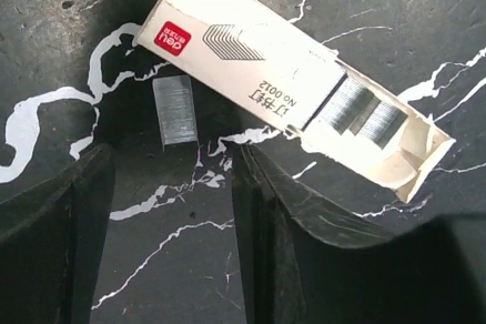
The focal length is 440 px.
whats the distance gripper tips -> the red label
Report lengths in metres.
0.043 metres
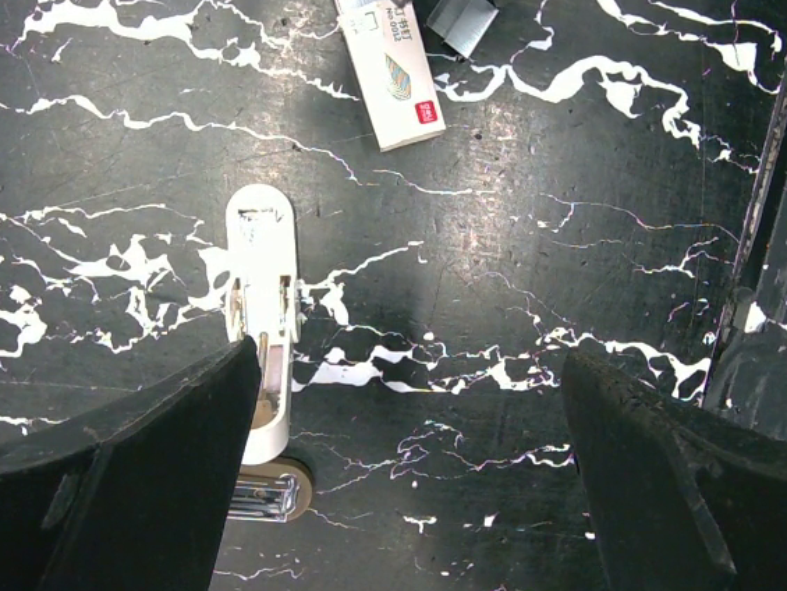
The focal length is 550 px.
whats the distance gripper tips -> the small white cardboard staple box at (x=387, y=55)
Report lengths in metres.
0.128 metres
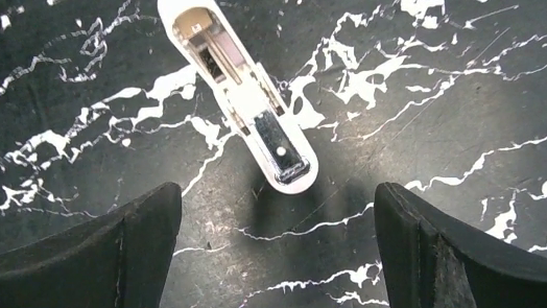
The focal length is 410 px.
whats the distance gripper tips -> the stapler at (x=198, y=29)
Report lengths in metres.
0.068 metres
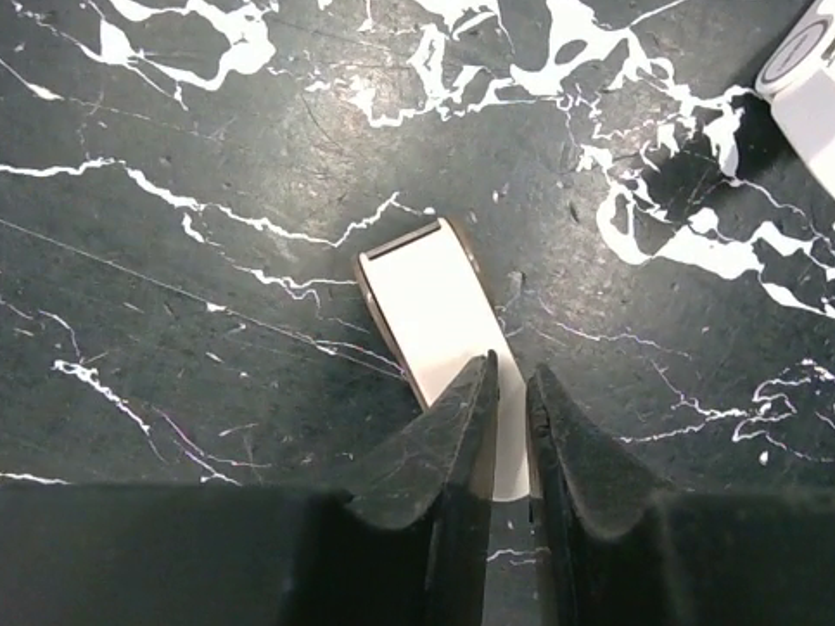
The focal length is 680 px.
whats the distance gripper tips -> the stapler at (x=830, y=89)
Report lengths in metres.
0.095 metres
